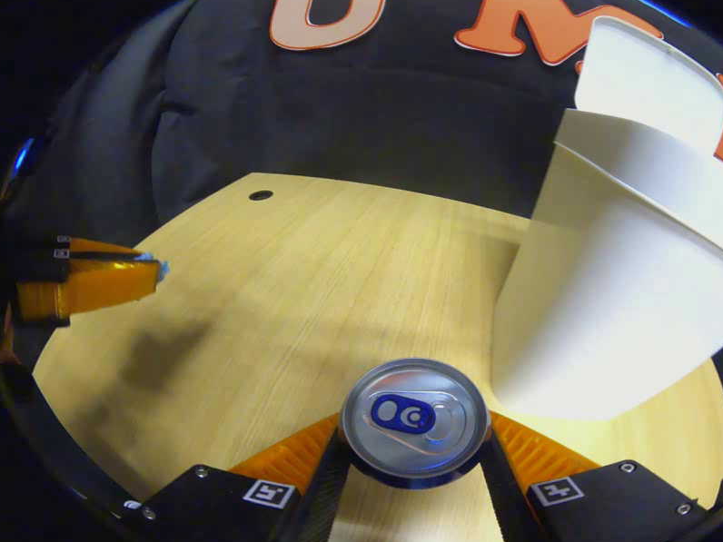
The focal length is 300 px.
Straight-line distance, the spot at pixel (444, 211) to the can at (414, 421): 20 inches.
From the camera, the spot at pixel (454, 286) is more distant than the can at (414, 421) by 10 inches.
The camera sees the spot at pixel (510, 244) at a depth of 18 inches.
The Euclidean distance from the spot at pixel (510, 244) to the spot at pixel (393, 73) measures 16 inches.
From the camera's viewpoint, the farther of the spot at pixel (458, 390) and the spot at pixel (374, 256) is the spot at pixel (374, 256).
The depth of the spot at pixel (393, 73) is 16 inches.
